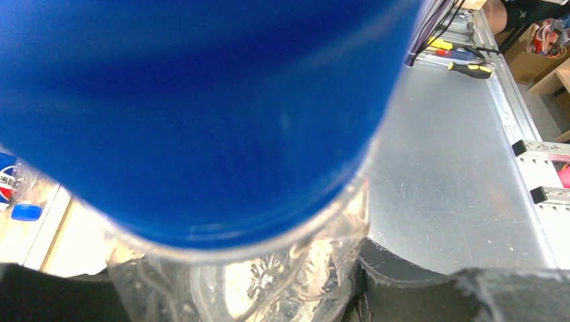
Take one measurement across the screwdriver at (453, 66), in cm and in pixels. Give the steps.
Actual span ≈ 16.2 cm
Edges: (427, 61), (490, 74)
Span in the image = sqrt((490 - 427)^2 + (74 - 61)^2) = 64 px
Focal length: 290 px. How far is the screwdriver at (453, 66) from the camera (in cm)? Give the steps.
Depth = focal length * actual span / span in the image = 290 * 16.2 / 64 = 73.4 cm
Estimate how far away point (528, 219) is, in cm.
56.4
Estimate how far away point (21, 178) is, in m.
0.43
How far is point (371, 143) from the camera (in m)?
0.60
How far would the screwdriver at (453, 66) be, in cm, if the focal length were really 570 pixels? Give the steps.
Depth = focal length * actual span / span in the image = 570 * 16.2 / 64 = 144.3 cm
